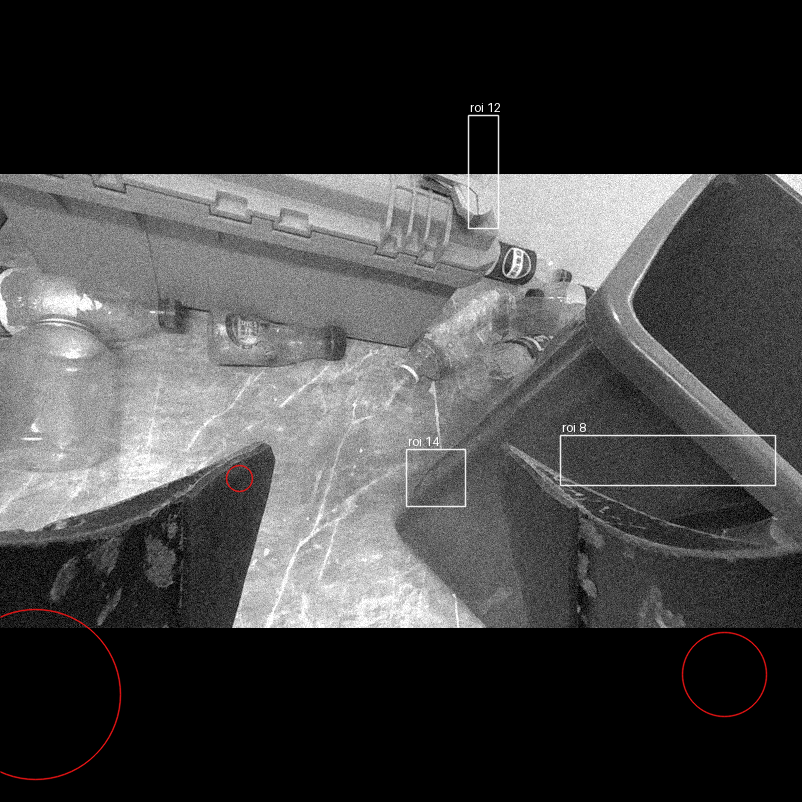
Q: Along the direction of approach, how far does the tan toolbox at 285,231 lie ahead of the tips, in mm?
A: Approx. 251 mm
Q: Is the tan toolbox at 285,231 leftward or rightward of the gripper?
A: Left
